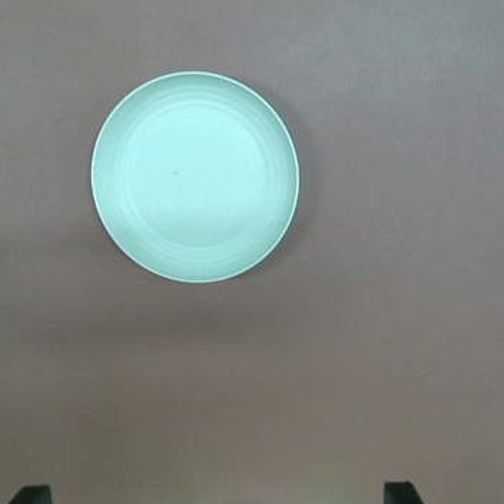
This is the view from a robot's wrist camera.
What's the minimum gripper opening that fits around the green plate? Answer in inches. A rough figure will do.
9 in
